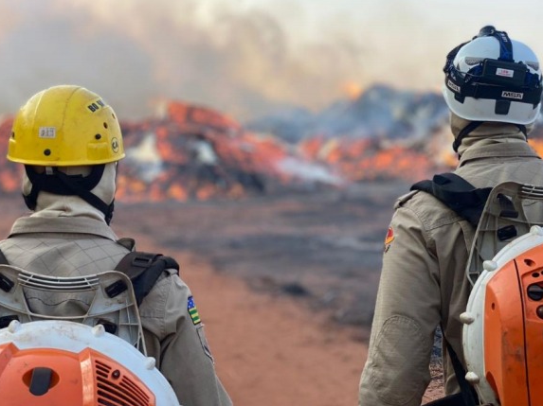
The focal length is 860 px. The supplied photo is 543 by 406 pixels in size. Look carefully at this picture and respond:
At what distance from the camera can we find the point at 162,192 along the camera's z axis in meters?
28.1

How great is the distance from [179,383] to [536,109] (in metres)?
1.61

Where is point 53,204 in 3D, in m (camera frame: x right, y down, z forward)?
(-0.71, 0.01, 2.80)

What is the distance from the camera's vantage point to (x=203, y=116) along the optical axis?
109 ft

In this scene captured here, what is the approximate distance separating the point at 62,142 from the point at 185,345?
791mm

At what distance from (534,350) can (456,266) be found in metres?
0.61

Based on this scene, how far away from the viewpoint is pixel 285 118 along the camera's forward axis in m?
38.1

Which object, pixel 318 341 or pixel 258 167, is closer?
pixel 318 341

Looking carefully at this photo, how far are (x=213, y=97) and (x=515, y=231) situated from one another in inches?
1281

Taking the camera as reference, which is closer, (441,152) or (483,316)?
(483,316)

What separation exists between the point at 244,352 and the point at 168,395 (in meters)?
7.89

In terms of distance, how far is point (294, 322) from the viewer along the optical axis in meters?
11.6

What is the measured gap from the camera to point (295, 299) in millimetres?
13098

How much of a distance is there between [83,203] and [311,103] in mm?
36281

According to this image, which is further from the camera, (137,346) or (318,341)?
(318,341)

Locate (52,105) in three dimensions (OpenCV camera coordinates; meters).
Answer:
(-0.73, -0.33, 2.87)

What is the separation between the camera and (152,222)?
72.2 feet

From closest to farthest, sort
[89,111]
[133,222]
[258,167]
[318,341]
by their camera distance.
[89,111], [318,341], [133,222], [258,167]

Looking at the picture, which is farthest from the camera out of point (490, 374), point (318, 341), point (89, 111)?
point (318, 341)

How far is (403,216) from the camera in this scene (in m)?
2.93

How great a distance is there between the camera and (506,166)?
2991mm

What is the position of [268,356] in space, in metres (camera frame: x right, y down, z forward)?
(-0.03, 1.77, 9.93)

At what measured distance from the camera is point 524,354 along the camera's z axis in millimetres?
2292
